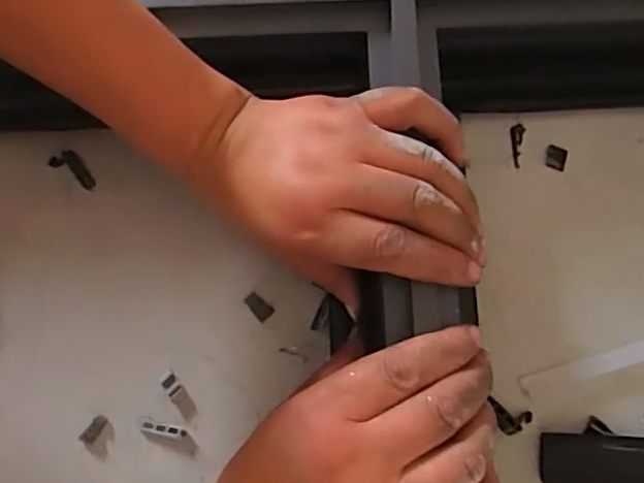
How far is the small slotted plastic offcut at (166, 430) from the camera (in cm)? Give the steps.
Opposite edges: (140, 427), (187, 434)
Actual size ≈ 2.7 cm
Size in pixels = √((187 - 140)² + (434 - 427)²) = 48 px
Focal length ≈ 620 px
Distance = focal length × actual size / size in pixels = 620 × 2.7 / 48 = 34.9 cm
